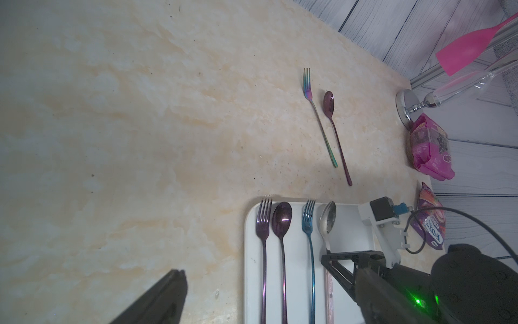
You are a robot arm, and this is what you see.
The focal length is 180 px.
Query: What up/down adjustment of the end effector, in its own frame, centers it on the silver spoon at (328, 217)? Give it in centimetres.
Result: down 13.9
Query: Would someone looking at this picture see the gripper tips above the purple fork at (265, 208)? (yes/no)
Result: no
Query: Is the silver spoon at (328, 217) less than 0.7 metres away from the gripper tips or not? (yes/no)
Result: yes
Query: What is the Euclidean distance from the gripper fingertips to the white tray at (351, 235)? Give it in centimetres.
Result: 34.0
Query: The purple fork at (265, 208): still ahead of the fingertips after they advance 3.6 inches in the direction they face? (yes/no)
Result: yes
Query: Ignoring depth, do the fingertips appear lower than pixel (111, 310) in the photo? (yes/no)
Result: no
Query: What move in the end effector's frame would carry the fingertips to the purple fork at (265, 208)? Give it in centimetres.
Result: right 0.6 / down 9.5 / forward 16.1
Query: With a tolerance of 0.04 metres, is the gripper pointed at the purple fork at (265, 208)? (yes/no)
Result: no
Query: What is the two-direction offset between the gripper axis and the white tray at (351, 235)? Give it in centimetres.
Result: right 18.4 / down 19.7
